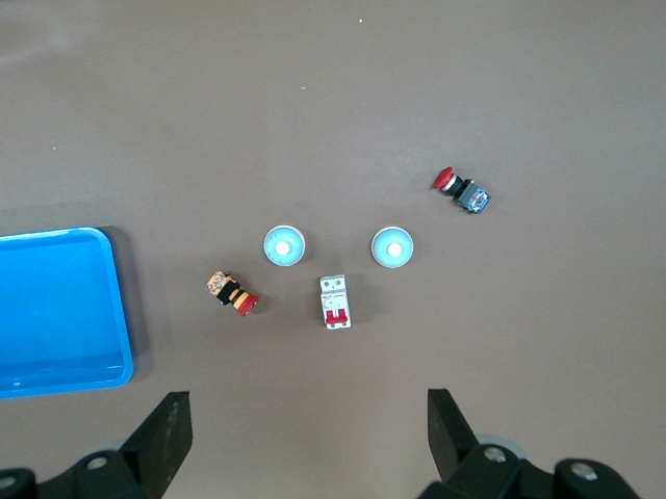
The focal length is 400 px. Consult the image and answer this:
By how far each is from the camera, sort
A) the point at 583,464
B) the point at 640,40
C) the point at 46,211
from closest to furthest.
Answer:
the point at 583,464 < the point at 640,40 < the point at 46,211

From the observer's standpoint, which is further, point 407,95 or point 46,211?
point 46,211

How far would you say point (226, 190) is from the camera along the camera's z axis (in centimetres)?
63.1

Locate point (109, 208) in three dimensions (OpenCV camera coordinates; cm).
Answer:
(-36.1, -6.9, 64.1)

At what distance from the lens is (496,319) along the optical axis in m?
0.64

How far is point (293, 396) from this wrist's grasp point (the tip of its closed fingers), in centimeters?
54.2

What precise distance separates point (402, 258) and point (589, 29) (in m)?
0.43

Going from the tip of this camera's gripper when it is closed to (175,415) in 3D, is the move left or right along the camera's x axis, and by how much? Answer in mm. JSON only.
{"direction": "left", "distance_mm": 43}

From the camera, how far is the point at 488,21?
58.1 cm

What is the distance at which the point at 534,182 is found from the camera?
608mm

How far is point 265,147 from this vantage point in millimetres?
620

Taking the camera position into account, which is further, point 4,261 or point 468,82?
point 4,261

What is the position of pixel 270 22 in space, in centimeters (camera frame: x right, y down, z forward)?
(-9.7, -34.1, 59.4)

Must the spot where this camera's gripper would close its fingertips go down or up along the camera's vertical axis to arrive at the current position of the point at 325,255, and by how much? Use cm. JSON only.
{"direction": "up", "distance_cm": 5.3}

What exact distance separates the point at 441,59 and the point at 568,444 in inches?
25.58

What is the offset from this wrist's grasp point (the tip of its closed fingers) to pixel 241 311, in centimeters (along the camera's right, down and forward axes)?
(-13.2, 3.3, 45.4)

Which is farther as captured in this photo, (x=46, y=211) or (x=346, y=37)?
(x=46, y=211)

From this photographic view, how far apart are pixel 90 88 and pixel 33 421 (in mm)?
574

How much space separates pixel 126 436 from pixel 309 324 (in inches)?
14.98

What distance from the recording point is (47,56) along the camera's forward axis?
615 millimetres

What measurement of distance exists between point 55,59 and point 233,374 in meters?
0.57

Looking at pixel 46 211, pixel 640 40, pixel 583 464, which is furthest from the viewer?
pixel 46 211

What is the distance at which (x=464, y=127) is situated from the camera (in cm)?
60.2

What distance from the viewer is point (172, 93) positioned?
615 mm

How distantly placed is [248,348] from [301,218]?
9.13 inches

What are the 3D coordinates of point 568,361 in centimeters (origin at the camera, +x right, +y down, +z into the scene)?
(37.5, 17.7, 64.2)

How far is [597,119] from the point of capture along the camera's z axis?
59.2 centimetres
